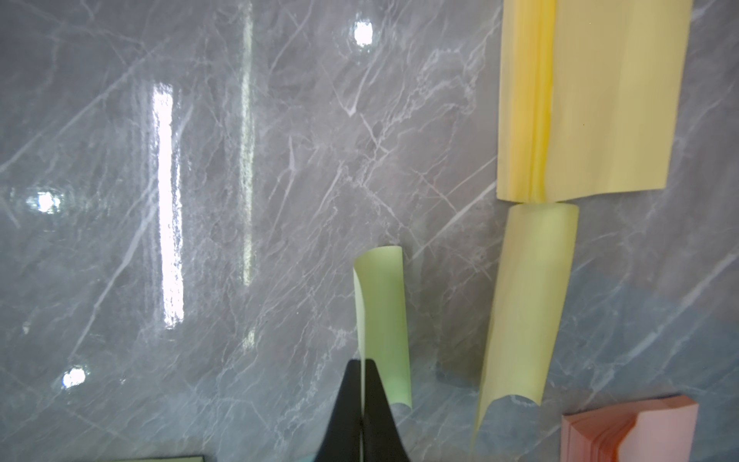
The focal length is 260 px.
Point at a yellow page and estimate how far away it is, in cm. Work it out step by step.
Location: (537, 252)
Edges: (491, 313), (558, 325)
Apparent size = √((558 - 491)² + (325 - 313)²) = 68 px
Real size ≈ 3.4 cm
Distance from the camera = focal length · real size / apparent size = 260 · 3.4 / 68 = 13.0 cm
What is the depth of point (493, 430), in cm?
15.0
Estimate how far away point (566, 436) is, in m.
0.15
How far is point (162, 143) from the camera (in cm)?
11.0
